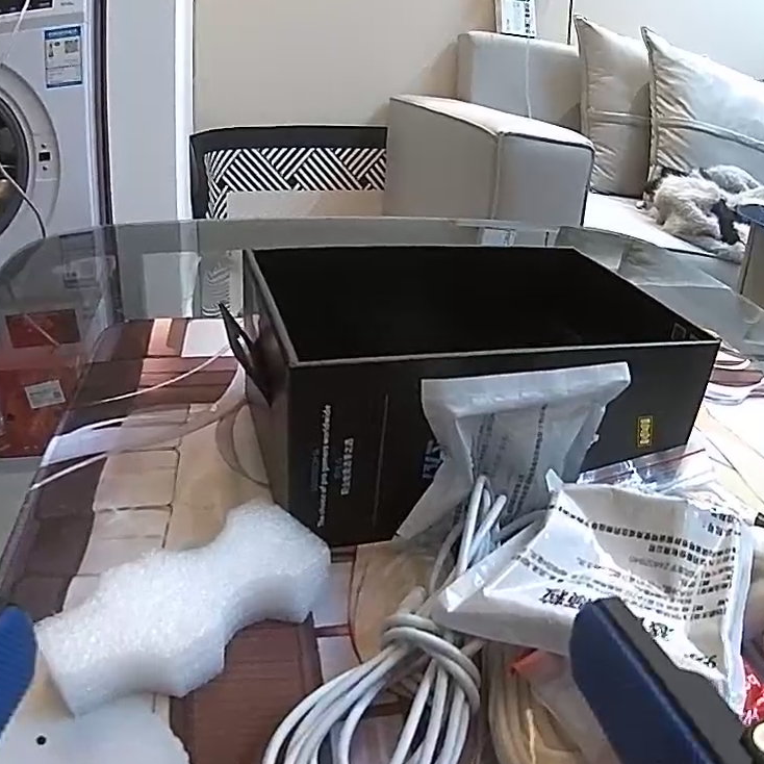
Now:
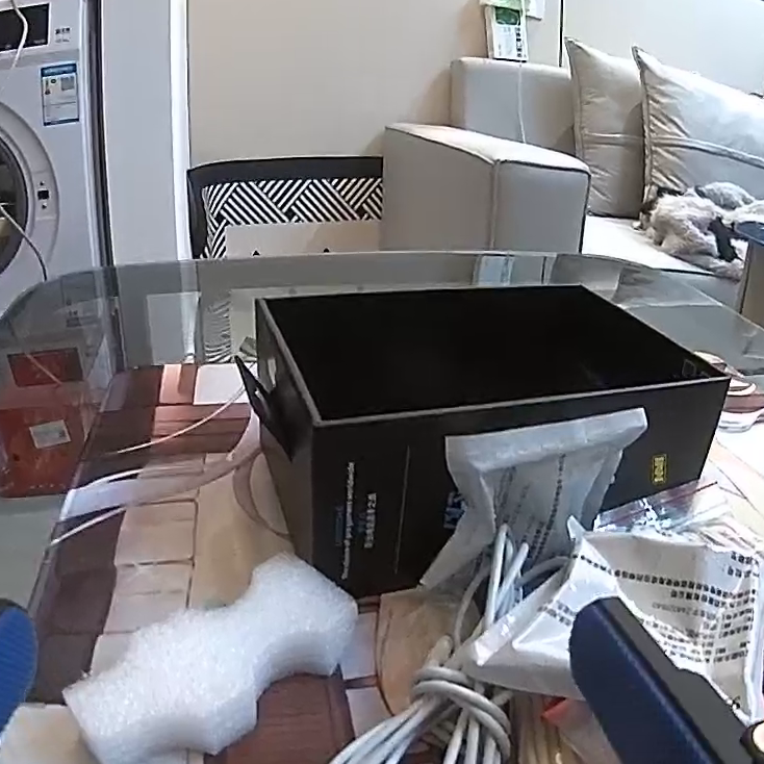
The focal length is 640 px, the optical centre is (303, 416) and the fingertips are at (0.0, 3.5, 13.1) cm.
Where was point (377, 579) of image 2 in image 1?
[353, 528]
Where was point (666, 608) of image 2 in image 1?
[643, 562]
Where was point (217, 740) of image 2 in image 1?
[183, 682]
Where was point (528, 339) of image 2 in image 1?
[516, 296]
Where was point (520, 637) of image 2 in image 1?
[492, 585]
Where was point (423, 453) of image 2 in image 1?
[401, 401]
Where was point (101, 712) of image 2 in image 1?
[67, 649]
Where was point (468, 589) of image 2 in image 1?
[446, 542]
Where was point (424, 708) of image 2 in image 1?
[392, 656]
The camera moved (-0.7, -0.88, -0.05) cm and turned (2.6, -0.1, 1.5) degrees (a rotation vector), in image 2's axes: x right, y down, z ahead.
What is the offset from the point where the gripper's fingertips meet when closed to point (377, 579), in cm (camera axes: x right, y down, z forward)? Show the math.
Same point in image 1: (353, 528)
Lens distortion: too large to triangulate
Estimated depth ≈ 22.1 cm
Right of the camera ≈ 2.6 cm
Down from the camera ≈ 5.8 cm
Offset = (right, down, depth) - fingertips = (2.6, 5.8, 22.1) - (0.0, 3.5, 13.1) = (2.6, 2.3, 9.0) cm
If I closed now, would that point be between the fingertips? no
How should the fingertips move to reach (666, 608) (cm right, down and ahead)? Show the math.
Same point in image 1: (643, 562)
Lens distortion: too large to triangulate
Estimated depth ≈ 14.5 cm
Right of the camera ≈ 9.7 cm
Down from the camera ≈ 5.1 cm
Offset = (right, down, depth) - fingertips = (9.7, 5.1, 14.5) - (0.0, 3.5, 13.1) = (9.7, 1.6, 1.4) cm
If I closed now, would that point be between the fingertips? no
